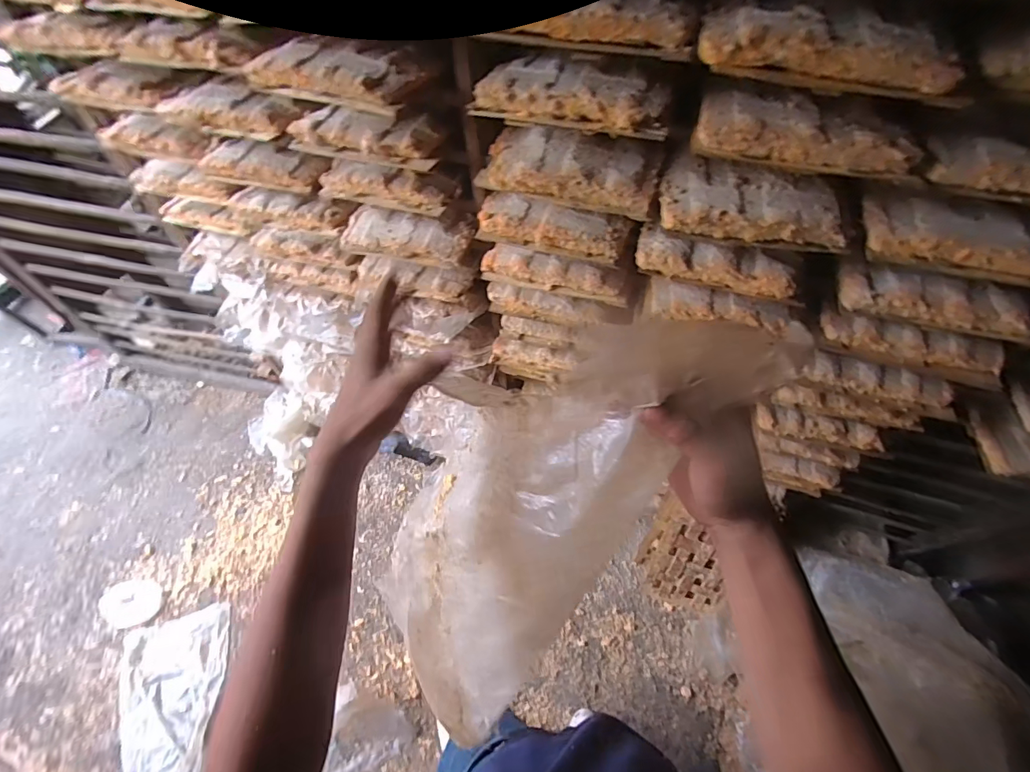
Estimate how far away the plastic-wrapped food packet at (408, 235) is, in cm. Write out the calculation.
Edges: (345, 228), (471, 243)
Real size ≈ 22.3 cm
Apparent size = √((471 - 345)² + (243 - 228)²) = 127 px
Focal length ≈ 440 px
Distance from the camera = focal length × real size / apparent size = 440 × 22.3 / 127 = 77.3 cm
